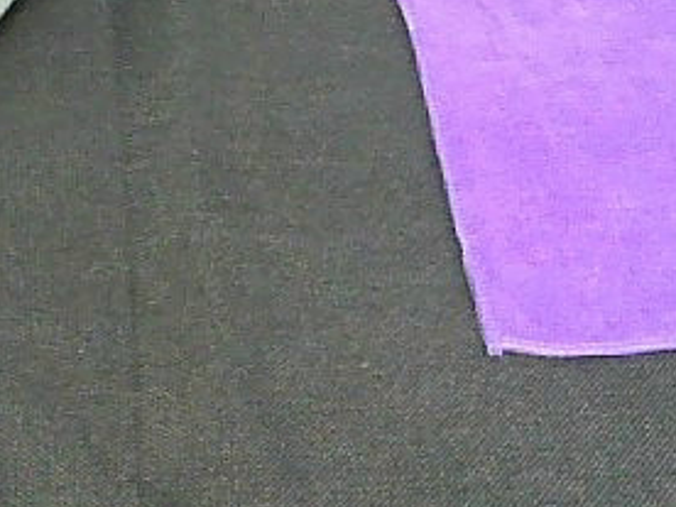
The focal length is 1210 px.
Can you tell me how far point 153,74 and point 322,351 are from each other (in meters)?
0.17

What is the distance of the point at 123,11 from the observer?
58.4cm

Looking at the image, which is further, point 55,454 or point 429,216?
point 429,216

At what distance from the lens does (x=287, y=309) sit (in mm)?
471

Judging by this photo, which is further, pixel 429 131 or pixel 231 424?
pixel 429 131

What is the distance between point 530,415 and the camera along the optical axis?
0.45 meters

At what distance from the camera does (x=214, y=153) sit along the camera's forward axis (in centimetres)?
52.5

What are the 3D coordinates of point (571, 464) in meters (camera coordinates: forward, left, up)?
(0.438, -0.080, -0.074)

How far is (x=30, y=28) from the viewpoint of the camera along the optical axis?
570mm

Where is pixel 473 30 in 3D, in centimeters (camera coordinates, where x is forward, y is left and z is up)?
(59.5, -6.4, 10.6)

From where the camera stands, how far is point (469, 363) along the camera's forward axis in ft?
1.52

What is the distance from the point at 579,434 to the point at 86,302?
188 mm

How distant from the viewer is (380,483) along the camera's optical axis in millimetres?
424

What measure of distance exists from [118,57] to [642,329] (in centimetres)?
26.1

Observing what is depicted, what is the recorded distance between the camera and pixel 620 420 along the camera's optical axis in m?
0.45

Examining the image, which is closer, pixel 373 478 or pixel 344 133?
pixel 373 478

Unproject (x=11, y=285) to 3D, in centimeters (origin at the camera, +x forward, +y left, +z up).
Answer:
(46.6, 12.9, -1.3)

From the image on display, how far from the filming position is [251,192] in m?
0.51

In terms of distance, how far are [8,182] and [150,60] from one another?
0.10m

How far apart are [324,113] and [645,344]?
0.17m

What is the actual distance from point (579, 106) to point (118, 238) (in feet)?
0.71
